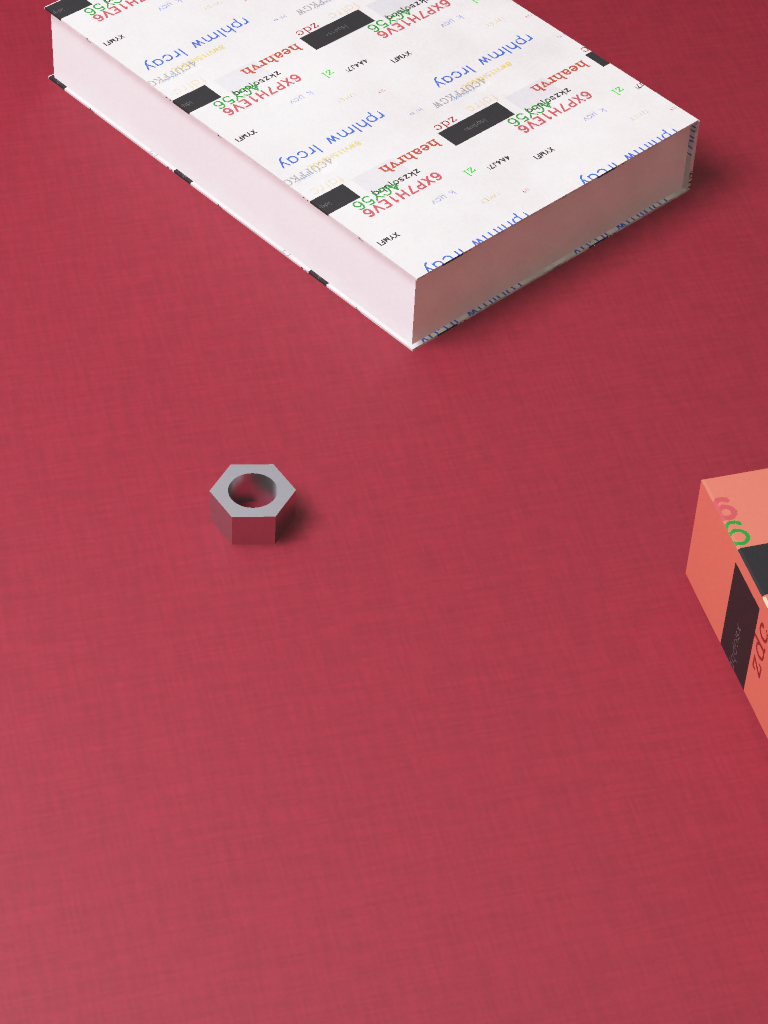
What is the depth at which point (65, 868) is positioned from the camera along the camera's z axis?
84.5cm

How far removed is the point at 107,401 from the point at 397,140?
0.16 m

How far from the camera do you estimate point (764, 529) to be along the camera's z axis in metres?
0.90

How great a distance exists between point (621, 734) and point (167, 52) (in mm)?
358

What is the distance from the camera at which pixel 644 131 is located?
1.06 metres

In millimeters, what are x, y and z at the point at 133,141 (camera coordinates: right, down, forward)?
(-100, -148, 1103)

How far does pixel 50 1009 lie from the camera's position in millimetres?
808

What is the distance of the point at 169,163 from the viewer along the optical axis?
3.585 feet

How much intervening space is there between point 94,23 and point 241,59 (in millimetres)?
63

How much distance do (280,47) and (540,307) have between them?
155 millimetres

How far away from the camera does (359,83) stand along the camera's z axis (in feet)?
3.54

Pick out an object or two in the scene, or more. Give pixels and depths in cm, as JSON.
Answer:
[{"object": "book", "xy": [385, 137], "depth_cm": 105.4}]

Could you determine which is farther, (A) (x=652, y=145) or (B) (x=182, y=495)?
(A) (x=652, y=145)

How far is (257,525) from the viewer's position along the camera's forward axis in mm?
940

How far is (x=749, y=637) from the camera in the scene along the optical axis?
2.929 feet

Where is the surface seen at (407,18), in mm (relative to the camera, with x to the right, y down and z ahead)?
(9, -198, 1111)

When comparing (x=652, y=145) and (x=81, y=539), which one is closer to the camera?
(x=81, y=539)

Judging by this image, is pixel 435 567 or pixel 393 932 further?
pixel 435 567
